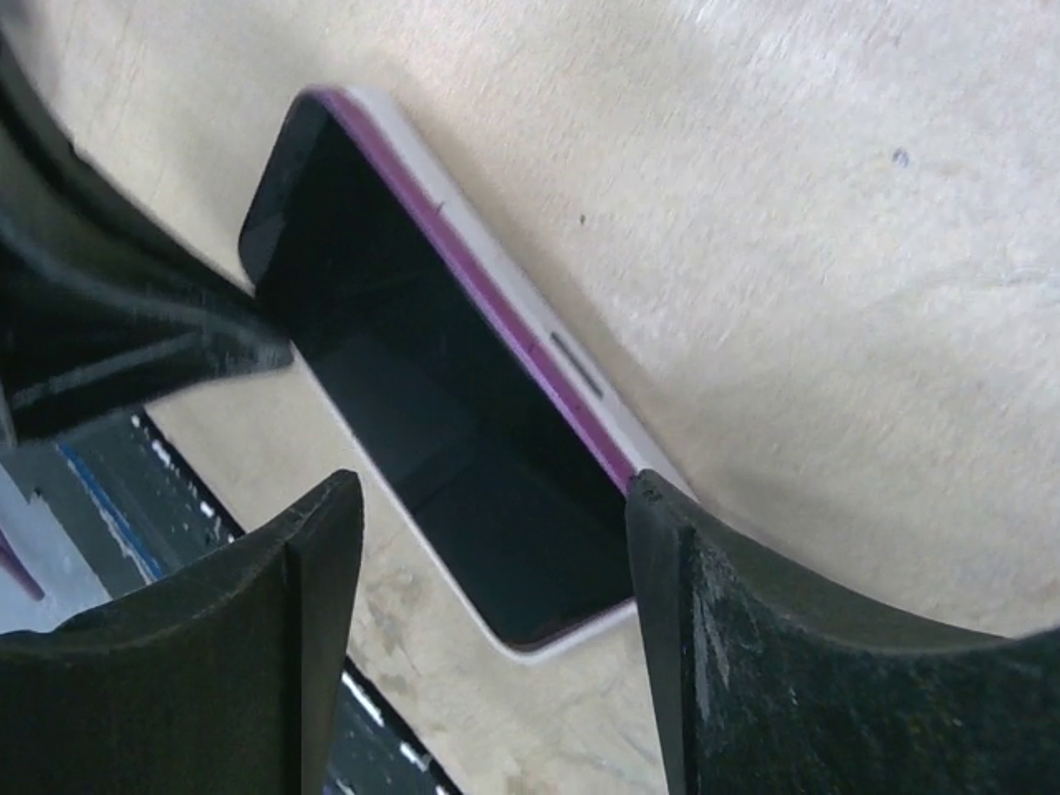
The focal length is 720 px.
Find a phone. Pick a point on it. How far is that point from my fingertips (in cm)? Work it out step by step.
Where the fingertips would meet: at (494, 483), depth ≈ 15.0 cm
Phone: at (505, 443), depth ≈ 17.9 cm
Ahead = object depth - fingertip depth = 17.9 - 15.0 = 2.9 cm
Right of the fingertips ≈ 0.3 cm
Down from the fingertips ≈ -0.7 cm
Distance = sqrt(ahead^2 + right^2 + down^2) = sqrt(2.9^2 + 0.3^2 + (-0.7)^2) = 3.0 cm
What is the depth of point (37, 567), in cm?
42.2
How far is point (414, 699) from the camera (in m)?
0.24
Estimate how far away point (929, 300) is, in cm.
12.8
